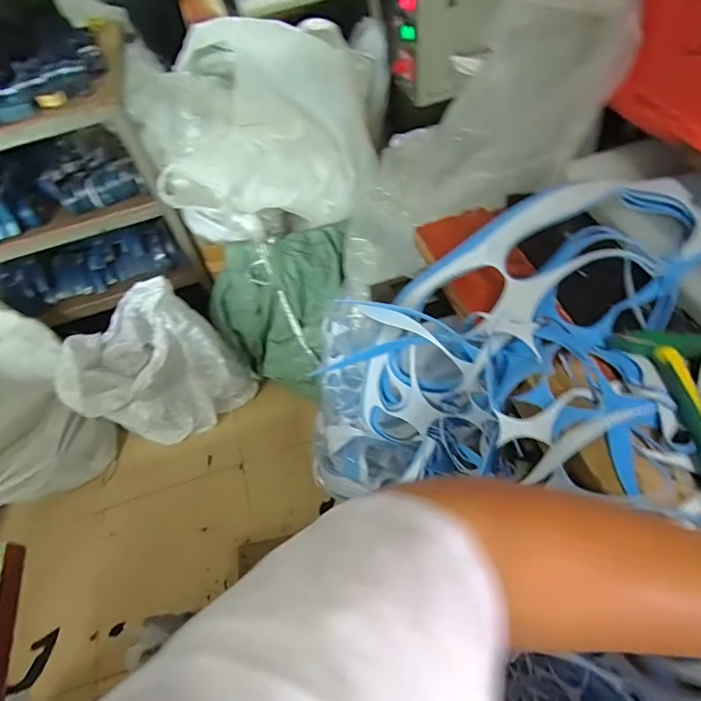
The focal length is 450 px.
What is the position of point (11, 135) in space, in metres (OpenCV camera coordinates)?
(-0.843, -0.534, 1.124)

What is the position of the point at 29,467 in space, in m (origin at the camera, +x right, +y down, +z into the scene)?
(-1.002, 0.364, 1.414)

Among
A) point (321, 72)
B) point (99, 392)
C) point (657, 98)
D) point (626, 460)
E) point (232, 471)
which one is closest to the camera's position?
point (626, 460)

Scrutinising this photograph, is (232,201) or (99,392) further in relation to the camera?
(99,392)

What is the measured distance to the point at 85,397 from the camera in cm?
141.5

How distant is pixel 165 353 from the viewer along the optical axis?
1.366 m

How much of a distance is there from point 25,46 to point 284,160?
0.739 metres

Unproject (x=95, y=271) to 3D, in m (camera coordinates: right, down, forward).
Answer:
(-0.871, -0.269, 1.545)

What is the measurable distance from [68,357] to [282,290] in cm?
69.0

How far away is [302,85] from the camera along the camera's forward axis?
1.153 metres

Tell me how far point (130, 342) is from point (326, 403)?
0.731 metres

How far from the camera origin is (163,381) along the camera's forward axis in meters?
1.554

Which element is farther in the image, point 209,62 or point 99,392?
point 99,392

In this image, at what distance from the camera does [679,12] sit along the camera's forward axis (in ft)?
1.753

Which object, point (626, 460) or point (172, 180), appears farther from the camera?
point (172, 180)

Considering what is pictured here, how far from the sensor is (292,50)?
1.152m

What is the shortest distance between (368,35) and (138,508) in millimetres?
1649

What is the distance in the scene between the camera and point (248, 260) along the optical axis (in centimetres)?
135.7

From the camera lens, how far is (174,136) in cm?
121.1

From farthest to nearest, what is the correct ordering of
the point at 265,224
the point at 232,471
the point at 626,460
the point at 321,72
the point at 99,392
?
the point at 232,471 > the point at 99,392 > the point at 265,224 > the point at 321,72 > the point at 626,460

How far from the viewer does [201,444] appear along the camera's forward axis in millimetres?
1654

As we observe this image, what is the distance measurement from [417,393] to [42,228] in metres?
1.267

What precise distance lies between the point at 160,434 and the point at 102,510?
305 millimetres
